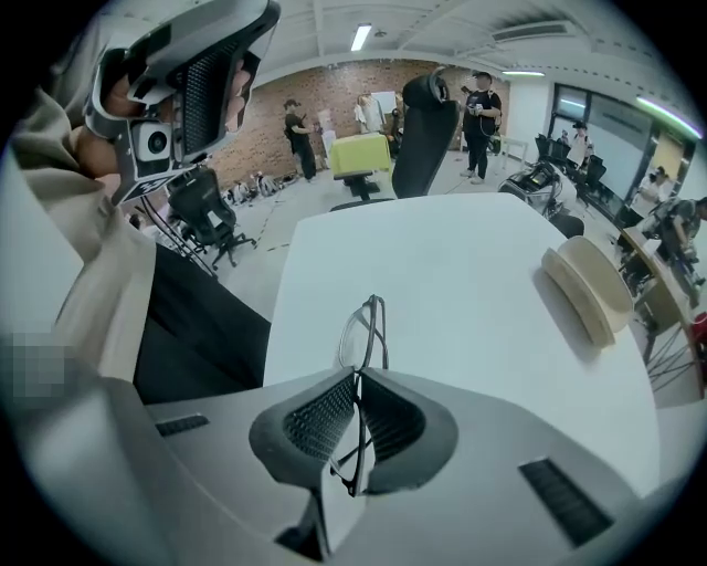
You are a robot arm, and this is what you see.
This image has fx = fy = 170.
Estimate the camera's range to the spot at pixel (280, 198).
272 cm.
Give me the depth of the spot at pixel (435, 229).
28 cm.
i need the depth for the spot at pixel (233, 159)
290 cm.
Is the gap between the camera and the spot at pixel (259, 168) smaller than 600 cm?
Yes.
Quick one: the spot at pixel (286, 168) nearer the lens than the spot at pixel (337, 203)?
No.
